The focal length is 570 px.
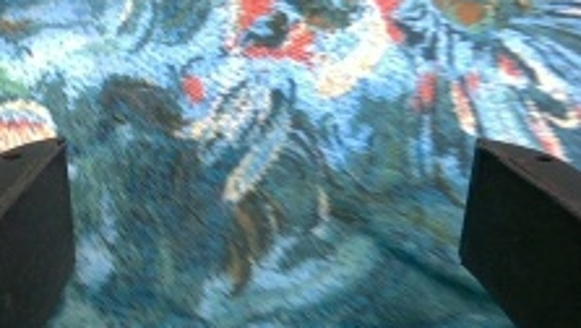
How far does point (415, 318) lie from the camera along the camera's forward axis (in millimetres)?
115

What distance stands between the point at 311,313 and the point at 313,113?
44mm

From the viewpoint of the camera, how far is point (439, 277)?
10.9 centimetres

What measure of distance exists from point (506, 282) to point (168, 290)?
58 millimetres

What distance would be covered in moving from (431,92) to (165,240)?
0.075 m

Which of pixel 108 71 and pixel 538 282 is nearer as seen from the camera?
pixel 538 282

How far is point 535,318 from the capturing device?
0.085 metres

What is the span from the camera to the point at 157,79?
123 millimetres

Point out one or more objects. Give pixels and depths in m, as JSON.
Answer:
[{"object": "patterned fabric", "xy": [285, 92], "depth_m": 0.131}]

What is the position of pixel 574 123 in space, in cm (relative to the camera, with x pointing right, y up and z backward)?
(7.2, 1.1, -15.6)

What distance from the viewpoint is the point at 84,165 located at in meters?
0.109

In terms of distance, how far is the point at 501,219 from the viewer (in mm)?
92

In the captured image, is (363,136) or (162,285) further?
(363,136)

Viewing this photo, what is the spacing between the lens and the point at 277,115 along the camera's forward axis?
0.417ft

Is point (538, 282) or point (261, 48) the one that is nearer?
point (538, 282)

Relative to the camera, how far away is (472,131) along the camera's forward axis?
0.141m

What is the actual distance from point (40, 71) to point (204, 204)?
45 millimetres

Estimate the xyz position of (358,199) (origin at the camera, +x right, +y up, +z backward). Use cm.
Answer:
(1.4, -0.7, -12.3)
